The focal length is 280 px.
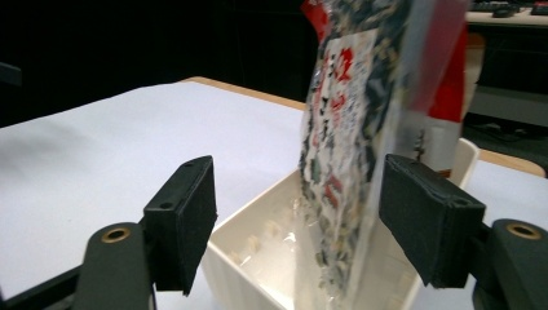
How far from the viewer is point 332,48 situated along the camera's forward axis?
0.663 ft

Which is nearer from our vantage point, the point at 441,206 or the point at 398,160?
the point at 441,206

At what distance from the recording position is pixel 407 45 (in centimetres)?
11.6

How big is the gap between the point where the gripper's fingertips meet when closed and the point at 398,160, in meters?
0.038

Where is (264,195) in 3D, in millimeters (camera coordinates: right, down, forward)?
(-9, 38, 261)

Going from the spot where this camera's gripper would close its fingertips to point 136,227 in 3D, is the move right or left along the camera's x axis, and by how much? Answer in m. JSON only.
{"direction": "left", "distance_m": 0.041}

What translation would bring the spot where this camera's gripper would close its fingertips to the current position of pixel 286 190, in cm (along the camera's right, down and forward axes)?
(0.4, 2.9, 17.2)

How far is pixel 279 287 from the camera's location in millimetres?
235

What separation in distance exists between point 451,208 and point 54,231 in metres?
0.369

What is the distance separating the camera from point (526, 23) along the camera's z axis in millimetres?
899

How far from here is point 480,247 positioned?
0.064 metres

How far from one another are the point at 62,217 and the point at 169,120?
256 millimetres

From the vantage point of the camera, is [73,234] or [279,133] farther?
[279,133]

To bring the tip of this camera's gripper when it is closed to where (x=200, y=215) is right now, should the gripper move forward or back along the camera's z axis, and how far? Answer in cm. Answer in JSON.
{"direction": "back", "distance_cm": 3.0}

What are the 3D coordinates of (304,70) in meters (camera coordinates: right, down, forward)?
(0.184, -0.509, 1.683)

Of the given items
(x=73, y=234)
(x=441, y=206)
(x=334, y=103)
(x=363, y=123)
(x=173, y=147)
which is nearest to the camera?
(x=441, y=206)

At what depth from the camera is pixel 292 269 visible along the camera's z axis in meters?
0.250

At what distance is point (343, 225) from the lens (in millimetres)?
167

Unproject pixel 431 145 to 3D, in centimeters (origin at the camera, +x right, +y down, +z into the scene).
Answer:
(11.4, -0.7, 20.3)

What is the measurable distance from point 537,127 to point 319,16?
2.102 m

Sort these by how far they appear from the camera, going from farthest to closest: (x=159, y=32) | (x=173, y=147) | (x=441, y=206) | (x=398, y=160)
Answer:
(x=159, y=32), (x=173, y=147), (x=398, y=160), (x=441, y=206)

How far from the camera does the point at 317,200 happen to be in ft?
0.724

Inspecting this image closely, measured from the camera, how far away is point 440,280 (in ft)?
0.228

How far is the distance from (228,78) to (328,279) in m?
1.660

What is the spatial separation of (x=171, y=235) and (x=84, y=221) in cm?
31.2

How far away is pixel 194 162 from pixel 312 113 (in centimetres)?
16.5

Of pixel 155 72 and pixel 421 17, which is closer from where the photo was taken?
pixel 421 17
